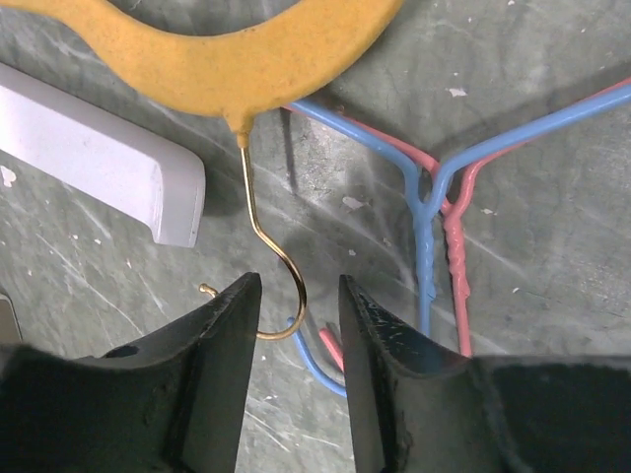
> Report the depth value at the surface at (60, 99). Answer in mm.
154 mm
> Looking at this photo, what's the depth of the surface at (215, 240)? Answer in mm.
169 mm
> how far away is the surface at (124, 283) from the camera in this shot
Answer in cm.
20.5 cm
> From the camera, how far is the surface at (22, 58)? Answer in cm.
16.6 cm
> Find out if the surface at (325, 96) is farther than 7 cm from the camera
Yes
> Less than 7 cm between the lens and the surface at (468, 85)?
No
